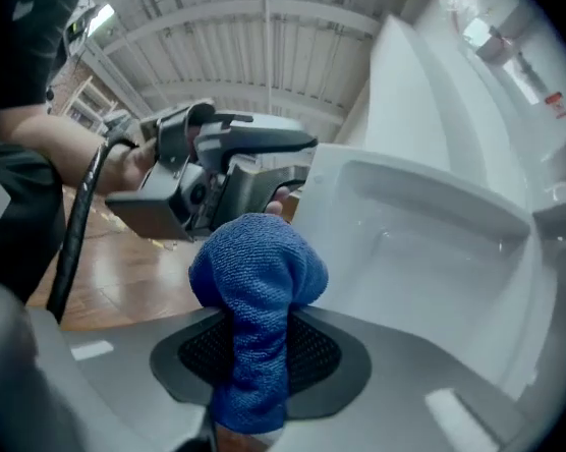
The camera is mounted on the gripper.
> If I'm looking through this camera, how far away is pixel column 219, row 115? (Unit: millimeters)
96mm
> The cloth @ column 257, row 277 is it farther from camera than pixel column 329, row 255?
no
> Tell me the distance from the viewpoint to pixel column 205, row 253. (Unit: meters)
0.090m
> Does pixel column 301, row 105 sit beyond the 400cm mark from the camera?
no
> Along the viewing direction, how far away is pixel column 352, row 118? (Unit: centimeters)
196.5cm
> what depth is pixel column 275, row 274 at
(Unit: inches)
3.3in
